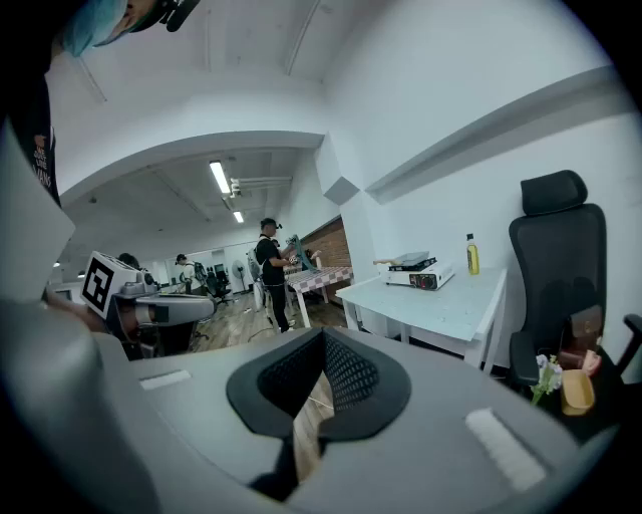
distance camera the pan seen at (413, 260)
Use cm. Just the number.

67.1

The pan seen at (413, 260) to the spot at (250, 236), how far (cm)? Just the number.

527.9

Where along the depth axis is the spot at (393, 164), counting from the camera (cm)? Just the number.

86.5

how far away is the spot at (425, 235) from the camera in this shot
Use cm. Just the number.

92.0

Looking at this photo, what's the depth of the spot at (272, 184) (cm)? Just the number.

313.6

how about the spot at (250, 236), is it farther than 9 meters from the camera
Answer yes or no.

no

